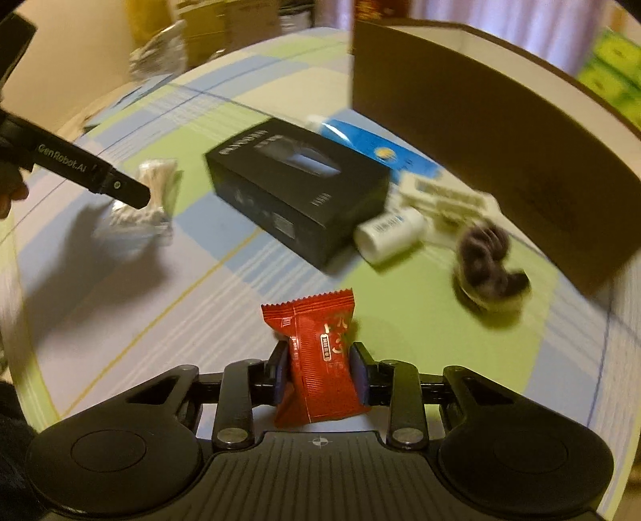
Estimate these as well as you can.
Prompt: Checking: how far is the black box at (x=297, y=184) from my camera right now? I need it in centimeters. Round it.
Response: 19 centimetres

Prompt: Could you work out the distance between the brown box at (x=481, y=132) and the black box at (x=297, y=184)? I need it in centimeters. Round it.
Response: 17 centimetres

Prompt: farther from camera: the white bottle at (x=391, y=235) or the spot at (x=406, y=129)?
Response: The spot at (x=406, y=129)

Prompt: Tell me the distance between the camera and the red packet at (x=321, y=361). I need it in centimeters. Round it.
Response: 13 centimetres

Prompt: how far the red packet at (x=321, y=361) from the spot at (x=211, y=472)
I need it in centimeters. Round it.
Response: 8 centimetres

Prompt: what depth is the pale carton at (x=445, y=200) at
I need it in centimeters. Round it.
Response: 21 centimetres

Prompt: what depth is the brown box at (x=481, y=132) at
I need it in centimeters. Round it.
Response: 21 centimetres

